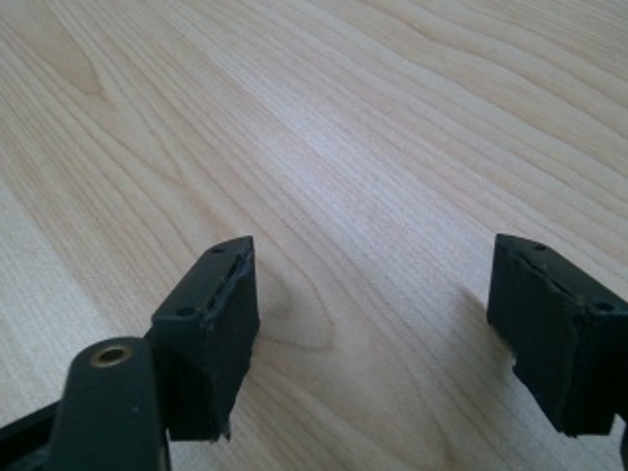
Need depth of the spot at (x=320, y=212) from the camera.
Around 12.5 centimetres.

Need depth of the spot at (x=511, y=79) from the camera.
Around 15.0 centimetres.

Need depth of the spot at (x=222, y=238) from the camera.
Around 12.2 centimetres.

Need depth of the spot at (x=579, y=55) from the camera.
Around 15.5 centimetres.

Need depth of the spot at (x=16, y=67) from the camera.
Around 16.4 centimetres.

